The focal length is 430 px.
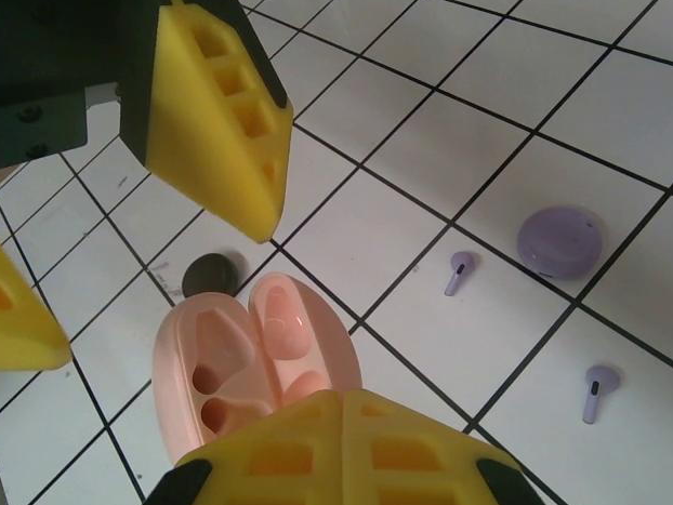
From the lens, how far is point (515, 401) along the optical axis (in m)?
0.255

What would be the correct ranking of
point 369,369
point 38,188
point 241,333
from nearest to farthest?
1. point 241,333
2. point 369,369
3. point 38,188

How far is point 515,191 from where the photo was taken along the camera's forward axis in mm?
317

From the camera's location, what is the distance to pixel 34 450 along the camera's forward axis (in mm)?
350

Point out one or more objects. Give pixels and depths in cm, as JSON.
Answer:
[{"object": "round lilac case", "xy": [561, 240], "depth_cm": 27.1}]

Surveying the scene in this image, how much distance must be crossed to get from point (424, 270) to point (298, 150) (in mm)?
177

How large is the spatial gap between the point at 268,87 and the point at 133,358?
0.316 m

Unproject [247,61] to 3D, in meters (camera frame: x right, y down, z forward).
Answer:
(-0.025, -0.053, 0.117)

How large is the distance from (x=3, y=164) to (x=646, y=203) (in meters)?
0.344

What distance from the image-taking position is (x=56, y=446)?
34.5cm

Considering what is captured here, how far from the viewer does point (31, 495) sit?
0.332m

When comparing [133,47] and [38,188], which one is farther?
[38,188]

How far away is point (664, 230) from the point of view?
272 millimetres

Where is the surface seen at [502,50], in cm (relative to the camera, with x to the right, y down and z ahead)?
(14.8, -18.0, 38.2)

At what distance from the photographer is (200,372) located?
0.314ft

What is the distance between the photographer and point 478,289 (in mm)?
293

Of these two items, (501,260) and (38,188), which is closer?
(501,260)

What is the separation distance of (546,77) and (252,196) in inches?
13.26
